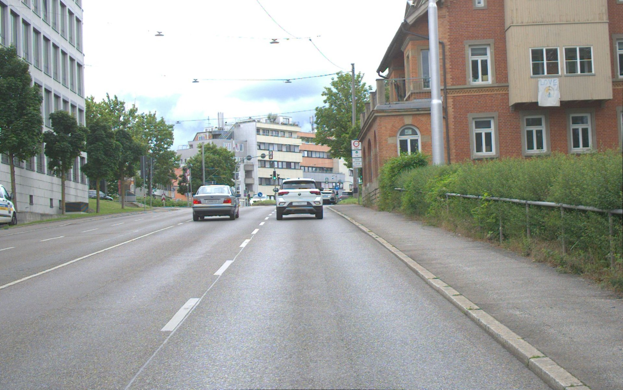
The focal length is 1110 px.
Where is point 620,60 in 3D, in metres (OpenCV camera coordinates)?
(13.77, -5.73, 49.24)

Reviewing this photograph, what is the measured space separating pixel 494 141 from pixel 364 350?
41683 mm

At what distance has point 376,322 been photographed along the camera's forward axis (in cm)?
1163

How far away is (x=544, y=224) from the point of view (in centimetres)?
1799

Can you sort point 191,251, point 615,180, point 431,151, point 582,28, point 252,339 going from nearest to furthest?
1. point 252,339
2. point 615,180
3. point 191,251
4. point 431,151
5. point 582,28

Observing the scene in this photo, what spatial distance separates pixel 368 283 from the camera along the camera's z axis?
15.8 metres

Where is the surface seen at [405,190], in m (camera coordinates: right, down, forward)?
(3.70, -0.01, 43.00)

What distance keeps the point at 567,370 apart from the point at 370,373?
4.94ft

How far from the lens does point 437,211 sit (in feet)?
109

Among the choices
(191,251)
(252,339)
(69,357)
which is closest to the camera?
(69,357)

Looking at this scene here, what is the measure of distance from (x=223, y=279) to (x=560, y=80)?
3548 cm

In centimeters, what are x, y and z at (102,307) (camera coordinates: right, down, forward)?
(-246, 137, 1318)

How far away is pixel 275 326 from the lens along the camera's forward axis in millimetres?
11292

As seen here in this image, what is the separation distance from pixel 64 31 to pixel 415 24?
1276 inches

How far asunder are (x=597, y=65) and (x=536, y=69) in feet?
11.4

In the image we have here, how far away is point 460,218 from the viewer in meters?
26.9

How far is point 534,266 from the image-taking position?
16.7 metres

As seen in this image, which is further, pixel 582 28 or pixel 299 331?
pixel 582 28

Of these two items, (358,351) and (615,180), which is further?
(615,180)

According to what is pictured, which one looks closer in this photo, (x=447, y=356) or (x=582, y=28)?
(x=447, y=356)

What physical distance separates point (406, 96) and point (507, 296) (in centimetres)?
4570

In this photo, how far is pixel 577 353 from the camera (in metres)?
9.04

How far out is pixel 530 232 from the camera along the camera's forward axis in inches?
759
